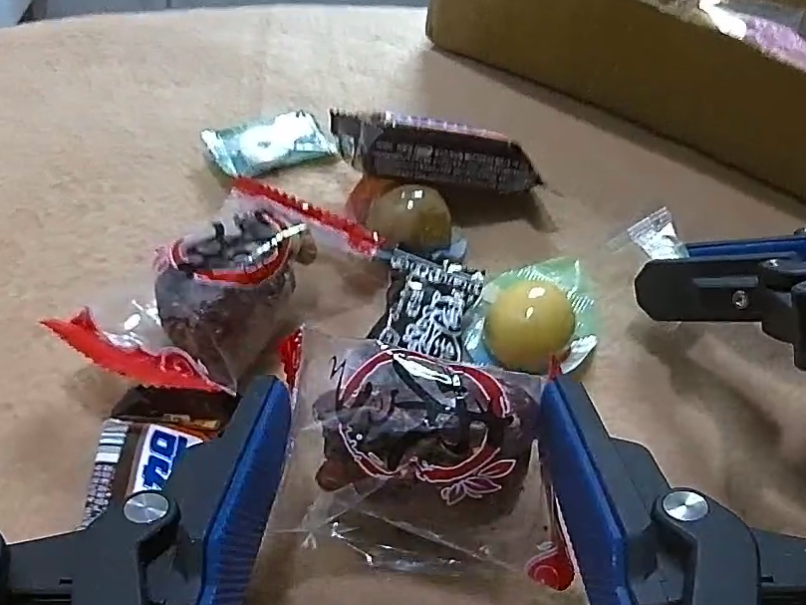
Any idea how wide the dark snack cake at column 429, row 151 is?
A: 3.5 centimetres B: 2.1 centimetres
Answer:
B
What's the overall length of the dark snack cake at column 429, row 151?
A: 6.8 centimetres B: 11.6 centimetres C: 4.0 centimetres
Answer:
A
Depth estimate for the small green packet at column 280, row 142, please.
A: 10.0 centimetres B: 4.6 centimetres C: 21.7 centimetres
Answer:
C
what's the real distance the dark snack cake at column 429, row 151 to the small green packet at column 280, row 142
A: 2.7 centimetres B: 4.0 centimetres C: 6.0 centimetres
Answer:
C
